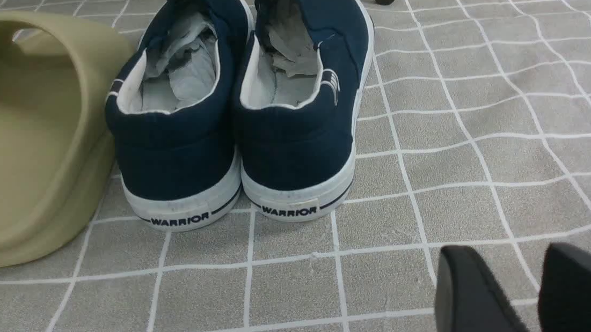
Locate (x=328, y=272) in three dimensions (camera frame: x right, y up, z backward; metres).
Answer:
(0.016, -0.051, -0.234)

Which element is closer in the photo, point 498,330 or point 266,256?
point 498,330

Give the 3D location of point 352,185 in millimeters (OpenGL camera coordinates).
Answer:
(33, -11, -276)

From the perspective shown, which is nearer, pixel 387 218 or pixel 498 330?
pixel 498 330

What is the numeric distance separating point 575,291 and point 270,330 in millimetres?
138

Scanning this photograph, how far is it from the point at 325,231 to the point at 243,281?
0.049 m

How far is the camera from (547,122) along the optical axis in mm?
305

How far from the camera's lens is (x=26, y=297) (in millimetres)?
238

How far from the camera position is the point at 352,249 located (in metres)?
0.243

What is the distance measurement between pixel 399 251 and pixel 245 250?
0.255 feet

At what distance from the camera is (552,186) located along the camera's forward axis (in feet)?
0.868

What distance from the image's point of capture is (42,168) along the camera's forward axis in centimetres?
30.4

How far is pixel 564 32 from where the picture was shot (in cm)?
38.4

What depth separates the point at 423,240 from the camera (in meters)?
0.244

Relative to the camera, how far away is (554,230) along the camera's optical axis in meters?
0.243

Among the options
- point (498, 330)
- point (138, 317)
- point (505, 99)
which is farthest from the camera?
point (505, 99)

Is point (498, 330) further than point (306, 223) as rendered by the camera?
No

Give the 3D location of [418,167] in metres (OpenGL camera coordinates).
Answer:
(0.072, -0.001, -0.283)

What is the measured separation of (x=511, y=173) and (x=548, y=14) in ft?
0.675

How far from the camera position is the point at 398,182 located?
0.274m

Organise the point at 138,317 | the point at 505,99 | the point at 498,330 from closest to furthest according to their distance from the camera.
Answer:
the point at 498,330
the point at 138,317
the point at 505,99

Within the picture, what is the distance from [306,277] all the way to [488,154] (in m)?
0.135
